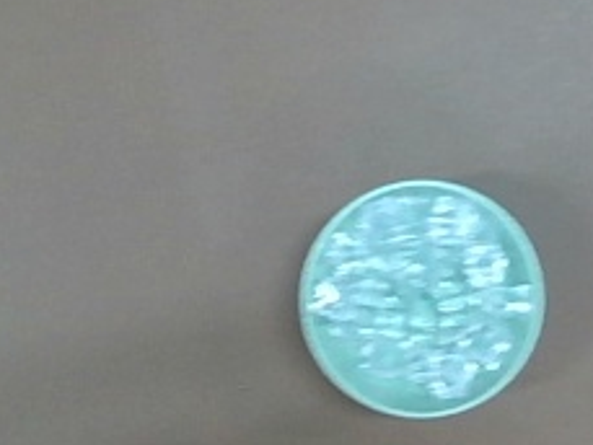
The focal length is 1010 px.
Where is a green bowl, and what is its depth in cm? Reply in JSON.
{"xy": [420, 285], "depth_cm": 57.8}
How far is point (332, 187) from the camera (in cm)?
61.1
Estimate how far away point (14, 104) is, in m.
0.609
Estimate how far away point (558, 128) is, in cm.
60.9
